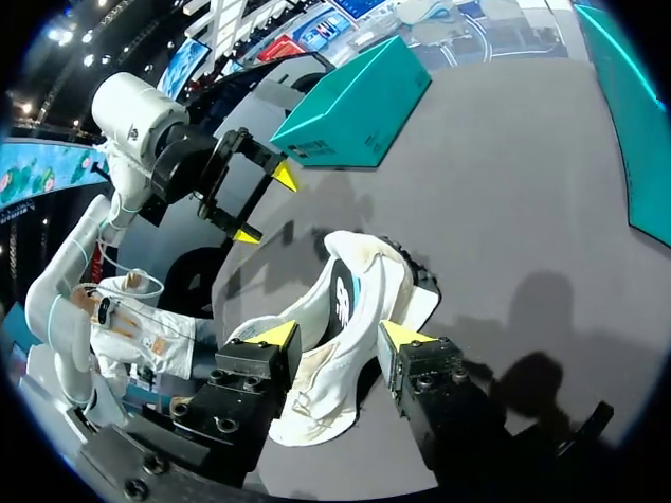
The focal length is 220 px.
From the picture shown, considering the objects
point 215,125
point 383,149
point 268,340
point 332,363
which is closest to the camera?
point 268,340

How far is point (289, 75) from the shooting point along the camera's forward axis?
2.062 m

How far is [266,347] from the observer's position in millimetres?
88

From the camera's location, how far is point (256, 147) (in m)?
0.226

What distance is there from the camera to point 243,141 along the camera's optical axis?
21.6 cm

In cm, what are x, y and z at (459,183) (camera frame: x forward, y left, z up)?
(24.6, -15.8, 8.5)

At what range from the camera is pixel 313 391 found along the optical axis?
171mm

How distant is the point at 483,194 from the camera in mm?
215

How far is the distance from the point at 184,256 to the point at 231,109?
1752mm

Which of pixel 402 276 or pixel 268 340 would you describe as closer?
pixel 268 340

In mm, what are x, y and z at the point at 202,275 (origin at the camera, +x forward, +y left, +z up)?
(2312, 1564, -300)

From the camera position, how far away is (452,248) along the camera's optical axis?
22.3 cm

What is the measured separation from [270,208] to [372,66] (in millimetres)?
548

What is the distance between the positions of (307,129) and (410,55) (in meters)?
0.295

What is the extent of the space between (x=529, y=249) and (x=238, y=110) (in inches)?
106.32

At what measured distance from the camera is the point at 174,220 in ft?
6.633

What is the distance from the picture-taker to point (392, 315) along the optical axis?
186 mm

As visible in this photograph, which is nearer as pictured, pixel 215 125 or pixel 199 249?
pixel 215 125

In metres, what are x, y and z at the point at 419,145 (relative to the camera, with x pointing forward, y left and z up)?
(0.330, -0.142, 0.177)

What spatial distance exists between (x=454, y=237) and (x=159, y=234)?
2.729m

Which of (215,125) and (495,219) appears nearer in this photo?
(495,219)

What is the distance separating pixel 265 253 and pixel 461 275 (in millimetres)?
499

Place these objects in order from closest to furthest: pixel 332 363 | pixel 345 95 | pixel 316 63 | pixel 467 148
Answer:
pixel 332 363 < pixel 467 148 < pixel 345 95 < pixel 316 63
